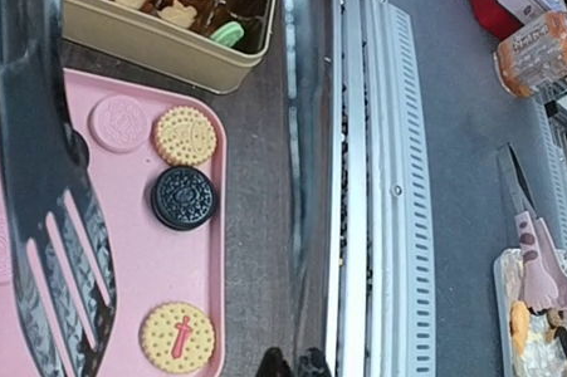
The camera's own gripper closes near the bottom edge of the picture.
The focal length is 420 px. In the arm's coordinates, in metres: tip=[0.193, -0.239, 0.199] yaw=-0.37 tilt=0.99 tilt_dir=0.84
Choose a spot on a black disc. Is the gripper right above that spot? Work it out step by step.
Black disc: at (184, 195)
Spot straight below the gripper: (154, 350)
Gap right in the image ≈ 0.009 m
Gap up in the image ≈ 0.106 m
Image right, in the arm's axes = (cos(yaw), sin(yaw)) = (cos(-0.37), sin(-0.37)) = (0.932, -0.362)
Image up, in the arm's axes = (-sin(yaw), cos(yaw)) = (0.362, 0.932)
Move = gap right × image right + gap up × image up = 0.009 × (0.932, -0.362) + 0.106 × (0.362, 0.932) = (0.047, 0.096) m
Goal = tip + move = (0.193, -0.239) + (0.047, 0.096) = (0.240, -0.143) m
Length of the move = √(0.047² + 0.096²) = 0.107 m
Lined up (within 0.02 m)? 0.107 ≥ 0.02, so no
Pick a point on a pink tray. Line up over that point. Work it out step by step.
Pink tray: at (165, 267)
Spot straight below the gripper: (154, 350)
Gap right in the image ≈ 0.004 m
Gap up in the image ≈ 0.056 m
Image right, in the arm's axes = (cos(yaw), sin(yaw)) = (cos(-0.37), sin(-0.37)) = (0.932, -0.362)
Image up, in the arm's axes = (-sin(yaw), cos(yaw)) = (0.362, 0.932)
Move = gap right × image right + gap up × image up = 0.004 × (0.932, -0.362) + 0.056 × (0.362, 0.932) = (0.024, 0.051) m
Goal = tip + move = (0.193, -0.239) + (0.024, 0.051) = (0.217, -0.188) m
Length of the move = √(0.024² + 0.051²) = 0.056 m
Lined up to begin with (within 0.02 m)? 0.056 ≥ 0.02, so no
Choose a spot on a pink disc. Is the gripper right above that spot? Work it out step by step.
Pink disc: at (120, 126)
Spot straight below the gripper: (154, 350)
Gap right in the image ≈ -0.043 m
Gap up in the image ≈ 0.150 m
Image right, in the arm's axes = (cos(yaw), sin(yaw)) = (cos(-0.37), sin(-0.37)) = (0.932, -0.362)
Image up, in the arm's axes = (-sin(yaw), cos(yaw)) = (0.362, 0.932)
Move = gap right × image right + gap up × image up = -0.043 × (0.932, -0.362) + 0.150 × (0.362, 0.932) = (0.014, 0.155) m
Goal = tip + move = (0.193, -0.239) + (0.014, 0.155) = (0.207, -0.084) m
Length of the move = √(0.014² + 0.155²) = 0.156 m
Lined up (within 0.02 m)? 0.156 ≥ 0.02, so no
